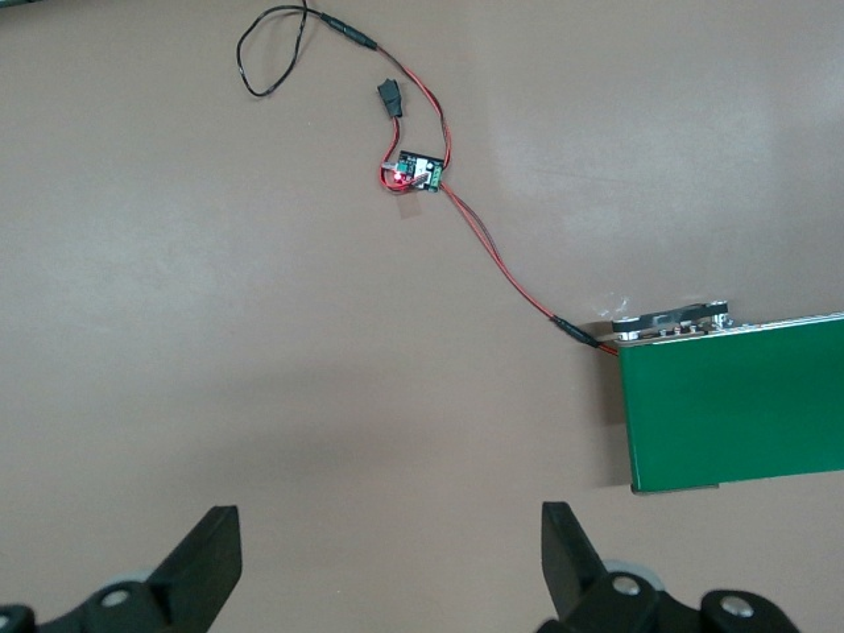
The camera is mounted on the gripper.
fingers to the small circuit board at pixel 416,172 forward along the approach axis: 40.1cm
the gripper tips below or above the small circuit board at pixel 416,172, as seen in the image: below
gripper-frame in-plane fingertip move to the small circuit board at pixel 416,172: left: 0.1cm, up: 18.9cm
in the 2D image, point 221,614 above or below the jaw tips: below
